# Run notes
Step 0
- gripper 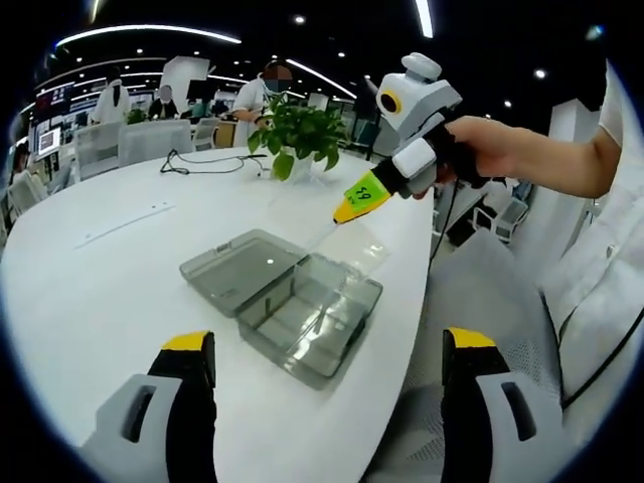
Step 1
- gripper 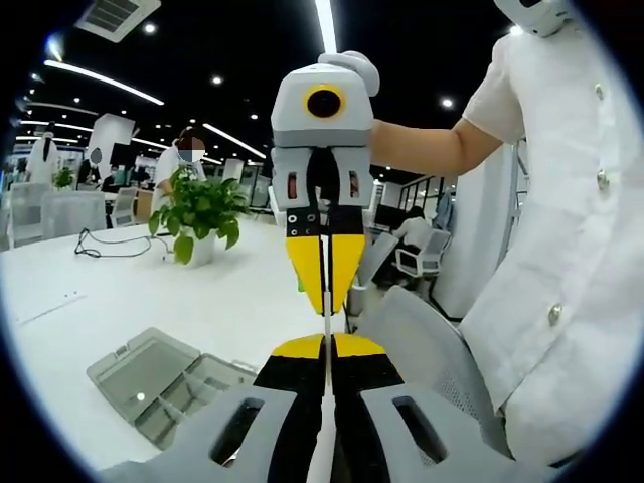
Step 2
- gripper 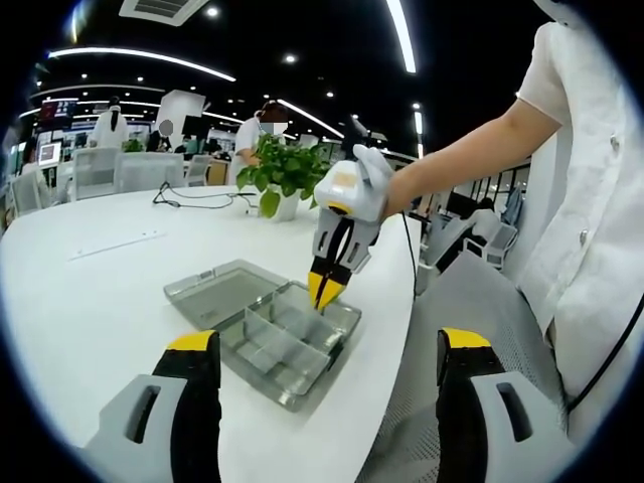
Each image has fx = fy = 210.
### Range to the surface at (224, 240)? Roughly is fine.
approx. 0.48 m

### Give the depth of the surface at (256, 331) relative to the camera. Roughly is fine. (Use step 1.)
approx. 0.37 m

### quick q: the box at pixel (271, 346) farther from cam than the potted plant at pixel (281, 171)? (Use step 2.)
no

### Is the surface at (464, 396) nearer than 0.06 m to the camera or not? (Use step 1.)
no

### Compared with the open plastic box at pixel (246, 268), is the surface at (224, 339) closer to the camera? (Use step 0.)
yes

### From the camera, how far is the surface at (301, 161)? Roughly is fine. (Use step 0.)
approx. 0.68 m

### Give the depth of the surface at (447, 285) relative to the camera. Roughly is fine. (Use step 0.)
approx. 0.33 m

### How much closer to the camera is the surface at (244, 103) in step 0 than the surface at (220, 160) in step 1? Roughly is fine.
3.60 m

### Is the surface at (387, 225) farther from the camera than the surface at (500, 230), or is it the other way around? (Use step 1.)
the surface at (387, 225)

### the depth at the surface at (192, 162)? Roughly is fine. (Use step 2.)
approx. 2.23 m

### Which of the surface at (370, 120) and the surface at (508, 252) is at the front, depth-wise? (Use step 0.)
the surface at (508, 252)

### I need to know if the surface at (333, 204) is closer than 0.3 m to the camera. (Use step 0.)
no

